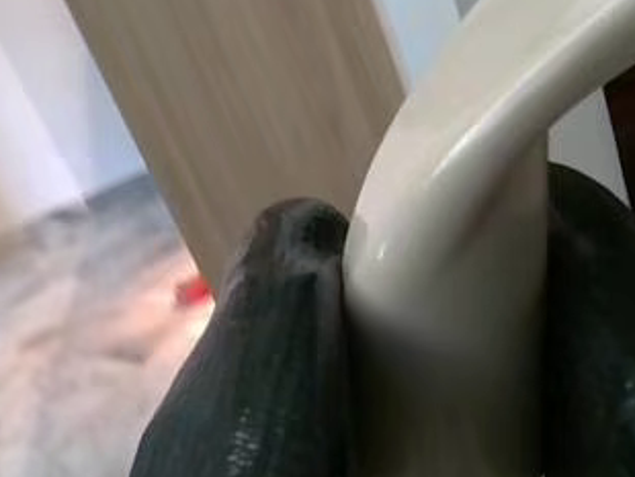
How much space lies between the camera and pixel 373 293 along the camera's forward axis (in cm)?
7.1

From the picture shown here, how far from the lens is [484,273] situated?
6.7 centimetres

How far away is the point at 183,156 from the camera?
4.063 ft

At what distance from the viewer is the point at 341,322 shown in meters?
0.071

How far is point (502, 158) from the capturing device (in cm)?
6.1

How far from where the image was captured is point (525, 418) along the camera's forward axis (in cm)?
7.6

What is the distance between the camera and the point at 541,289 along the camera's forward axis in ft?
0.233

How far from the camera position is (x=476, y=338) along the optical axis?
0.070m

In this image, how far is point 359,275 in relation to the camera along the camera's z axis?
72 mm
